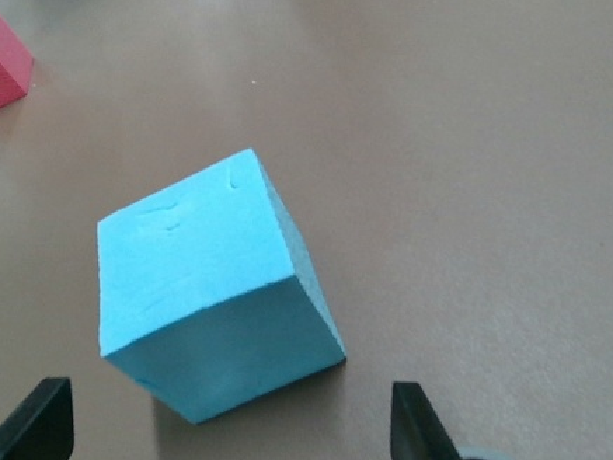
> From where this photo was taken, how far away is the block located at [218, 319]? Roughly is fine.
Approx. 161 millimetres
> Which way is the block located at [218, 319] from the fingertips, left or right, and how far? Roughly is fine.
5 millimetres left
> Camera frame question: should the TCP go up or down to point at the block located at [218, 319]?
Up
